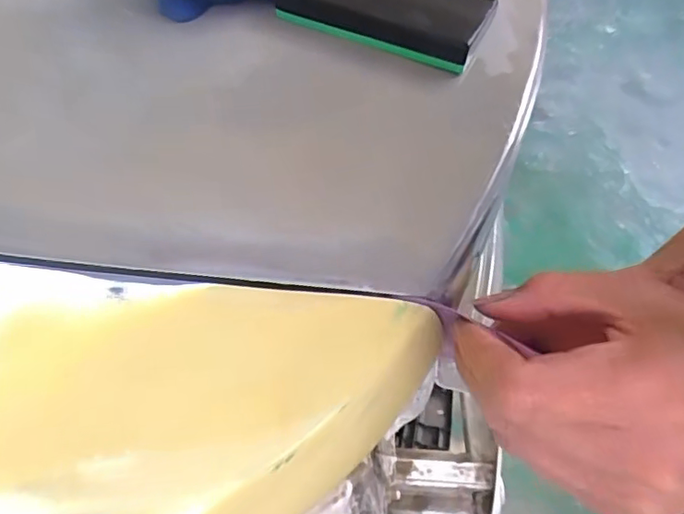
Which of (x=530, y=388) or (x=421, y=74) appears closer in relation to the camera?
(x=530, y=388)

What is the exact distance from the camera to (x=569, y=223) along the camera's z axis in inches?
64.79

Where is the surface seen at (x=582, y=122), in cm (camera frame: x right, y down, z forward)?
(85.1, -48.2, 191.0)

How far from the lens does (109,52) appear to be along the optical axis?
29.7 cm

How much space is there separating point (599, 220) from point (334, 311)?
1642 millimetres

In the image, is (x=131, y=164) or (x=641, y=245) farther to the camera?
(x=641, y=245)

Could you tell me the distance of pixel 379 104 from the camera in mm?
315

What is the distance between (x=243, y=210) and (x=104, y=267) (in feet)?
0.221

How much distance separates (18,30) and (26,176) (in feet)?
0.375

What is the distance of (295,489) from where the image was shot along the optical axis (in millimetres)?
221

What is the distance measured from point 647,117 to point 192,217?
2.245m

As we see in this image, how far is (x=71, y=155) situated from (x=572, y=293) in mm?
241

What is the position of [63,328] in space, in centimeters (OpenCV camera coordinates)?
(-11.5, 3.0, 21.8)

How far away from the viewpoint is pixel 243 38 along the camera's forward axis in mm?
324

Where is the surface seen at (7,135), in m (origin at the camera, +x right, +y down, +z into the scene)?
(-0.167, -0.060, 0.251)

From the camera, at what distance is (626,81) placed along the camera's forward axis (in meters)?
2.161

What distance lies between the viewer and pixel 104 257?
233 mm

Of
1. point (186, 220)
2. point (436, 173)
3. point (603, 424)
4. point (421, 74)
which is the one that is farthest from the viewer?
point (421, 74)

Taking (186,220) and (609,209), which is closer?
(186,220)

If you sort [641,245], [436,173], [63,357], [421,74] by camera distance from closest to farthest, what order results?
[63,357] < [436,173] < [421,74] < [641,245]

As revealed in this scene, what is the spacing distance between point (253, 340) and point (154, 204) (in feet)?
0.275

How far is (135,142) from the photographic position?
267mm

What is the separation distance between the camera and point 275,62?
0.320 m
